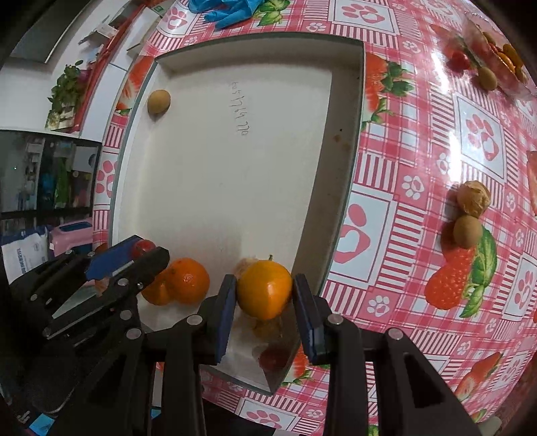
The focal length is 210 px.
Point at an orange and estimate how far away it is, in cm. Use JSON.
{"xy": [265, 285], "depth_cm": 10.0}
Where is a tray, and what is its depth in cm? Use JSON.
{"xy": [218, 186], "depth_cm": 16.7}
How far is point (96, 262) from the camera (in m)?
0.114
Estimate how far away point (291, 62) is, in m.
0.135
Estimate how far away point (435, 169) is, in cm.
11.4
